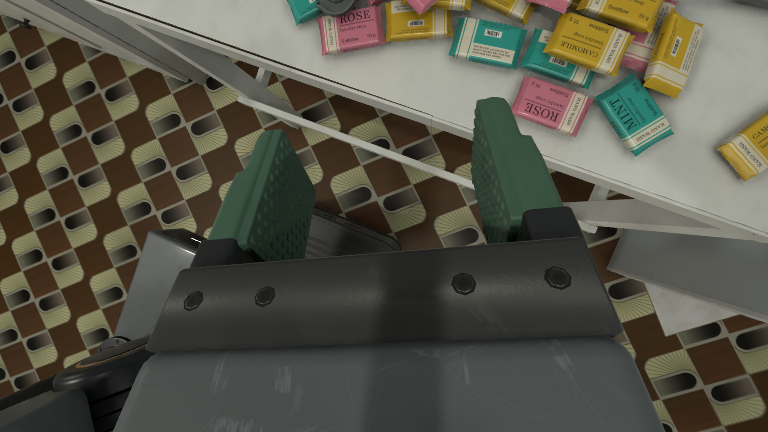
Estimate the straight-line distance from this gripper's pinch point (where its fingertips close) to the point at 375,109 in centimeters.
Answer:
111.1

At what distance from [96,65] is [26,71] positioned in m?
0.352

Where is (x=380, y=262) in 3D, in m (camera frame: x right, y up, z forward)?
(-0.001, -0.010, 0.069)

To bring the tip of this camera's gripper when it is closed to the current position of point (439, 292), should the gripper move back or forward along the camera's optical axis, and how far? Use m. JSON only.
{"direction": "back", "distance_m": 0.066}

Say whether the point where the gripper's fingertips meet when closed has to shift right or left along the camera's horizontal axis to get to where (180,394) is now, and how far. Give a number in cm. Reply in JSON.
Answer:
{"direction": "left", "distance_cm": 3.9}

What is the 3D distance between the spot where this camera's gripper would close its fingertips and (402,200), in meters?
1.042

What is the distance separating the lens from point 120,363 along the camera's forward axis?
12.51 inches

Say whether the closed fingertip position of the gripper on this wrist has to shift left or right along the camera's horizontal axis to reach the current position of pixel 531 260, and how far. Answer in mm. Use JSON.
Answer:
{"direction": "right", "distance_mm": 30}

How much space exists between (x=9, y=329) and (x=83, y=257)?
515 millimetres

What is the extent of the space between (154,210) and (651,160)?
1.586 meters

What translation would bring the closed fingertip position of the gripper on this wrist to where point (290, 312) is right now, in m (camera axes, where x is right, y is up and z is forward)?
(-0.020, -0.047, -0.063)

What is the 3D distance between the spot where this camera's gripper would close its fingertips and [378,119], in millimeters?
1098

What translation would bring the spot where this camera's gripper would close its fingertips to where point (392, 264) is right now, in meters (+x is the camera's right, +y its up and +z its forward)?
(0.002, -0.037, -0.061)

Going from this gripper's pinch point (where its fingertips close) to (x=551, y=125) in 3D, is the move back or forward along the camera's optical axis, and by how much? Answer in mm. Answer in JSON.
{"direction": "forward", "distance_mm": 252}

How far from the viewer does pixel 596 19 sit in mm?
378

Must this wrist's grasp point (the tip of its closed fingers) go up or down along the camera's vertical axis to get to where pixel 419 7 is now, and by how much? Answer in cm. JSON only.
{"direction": "up", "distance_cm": 22.3}

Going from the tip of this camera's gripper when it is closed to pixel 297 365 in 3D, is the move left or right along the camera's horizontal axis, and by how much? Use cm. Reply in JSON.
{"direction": "left", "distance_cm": 1.6}

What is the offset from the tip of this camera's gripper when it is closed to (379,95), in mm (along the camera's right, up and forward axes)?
(-6, 137, 291)

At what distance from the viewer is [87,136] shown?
4.365 ft

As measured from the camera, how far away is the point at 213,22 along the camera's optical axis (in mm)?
447
